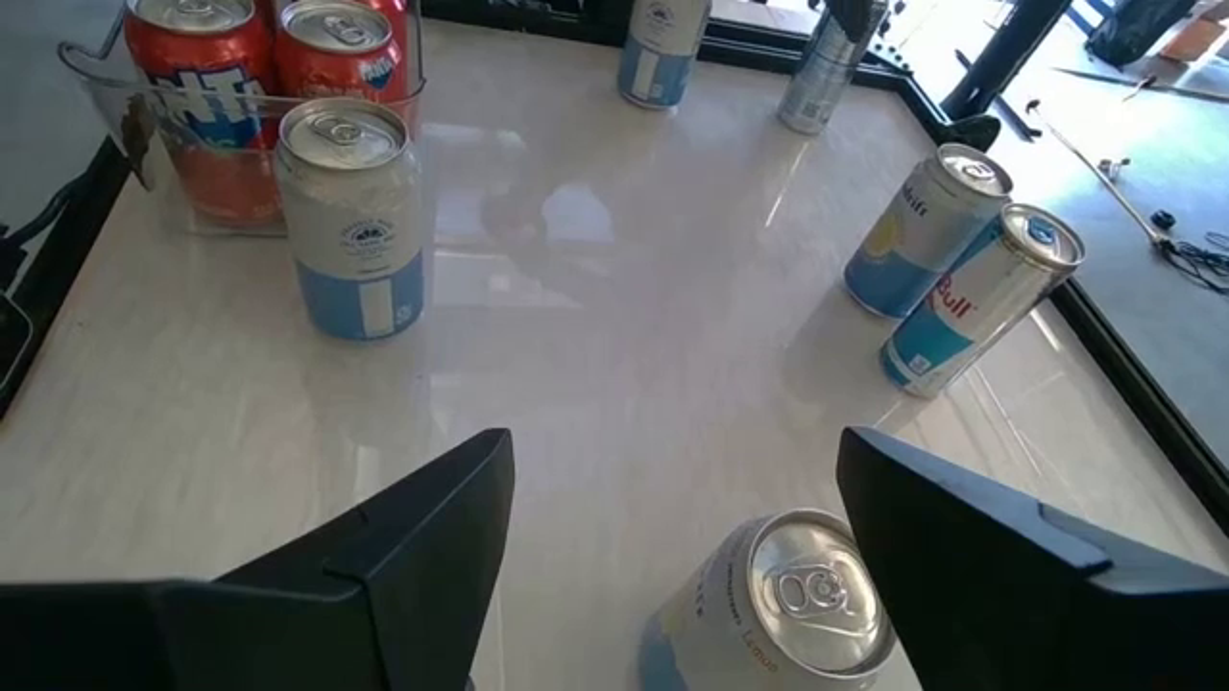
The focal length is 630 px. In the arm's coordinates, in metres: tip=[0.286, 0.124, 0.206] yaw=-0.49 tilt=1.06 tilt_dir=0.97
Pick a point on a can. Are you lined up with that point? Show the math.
Can: at (788, 605)
Spot straight below the gripper: below the image
Error right in the image ≈ 0.059 m
Error up in the image ≈ 0.006 m
Image right, in the arm's axes = (cos(yaw), sin(yaw)) = (cos(-0.49), sin(-0.49)) = (0.882, -0.471)
Image up, in the arm's axes = (-sin(yaw), cos(yaw)) = (0.471, 0.882)
Move = error right * image right + error up * image up = 0.059 * (0.882, -0.471) + 0.006 * (0.471, 0.882) = (0.055, -0.022) m
Goal = tip + move = (0.286, 0.124) + (0.055, -0.022) = (0.341, 0.102) m
Length of the move = sqrt(0.055^2 + (-0.022)^2) = 0.059 m
Lined up (within 0.02 m)? 0.059 >= 0.02, so no
